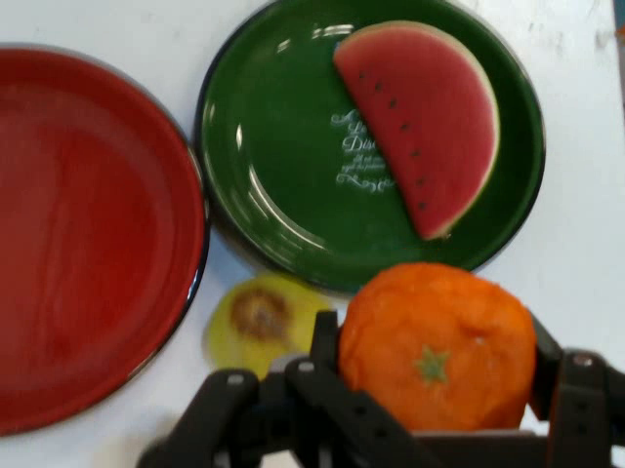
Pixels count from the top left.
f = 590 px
**Which of these two is further from the camera: the orange fruit @ (437, 347), the surface at (253, 188)?**
the surface at (253, 188)

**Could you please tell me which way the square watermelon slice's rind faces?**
It's a half-round slice, with its rind facing right.

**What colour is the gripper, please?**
Black.

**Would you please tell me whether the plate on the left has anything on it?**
The part of the left plate in view is empty.

**Quick sanity check: the surface at (19, 230) more than 18 centimetres out from the camera?**
yes

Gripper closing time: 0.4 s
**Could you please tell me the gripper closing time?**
0.4 s

**Is the camera closer to the surface at (455, 370) than to the surface at (214, 45)?**
yes

